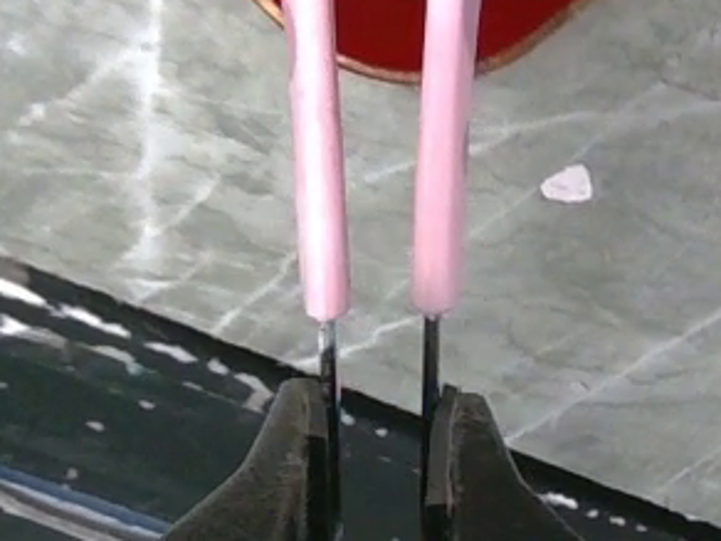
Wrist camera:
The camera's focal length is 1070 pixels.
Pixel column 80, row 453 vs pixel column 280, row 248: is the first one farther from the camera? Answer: yes
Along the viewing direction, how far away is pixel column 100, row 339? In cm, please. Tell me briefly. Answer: The depth is 25.6 cm.
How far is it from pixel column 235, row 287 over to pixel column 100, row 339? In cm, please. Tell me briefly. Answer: It's about 3.8 cm.
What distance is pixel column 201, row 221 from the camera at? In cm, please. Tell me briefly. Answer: The depth is 23.2 cm.
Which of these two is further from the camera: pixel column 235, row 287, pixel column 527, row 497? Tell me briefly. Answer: The farther one is pixel column 235, row 287.
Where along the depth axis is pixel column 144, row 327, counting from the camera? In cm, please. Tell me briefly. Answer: I'd say 25.2 cm.
